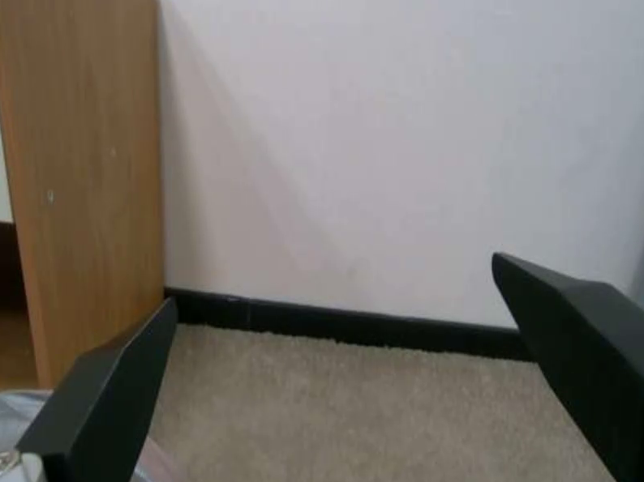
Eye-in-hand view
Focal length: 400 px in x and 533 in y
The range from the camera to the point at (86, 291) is 0.44 m.
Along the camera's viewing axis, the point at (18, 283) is 0.61 m out.
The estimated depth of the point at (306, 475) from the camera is 0.54 m.
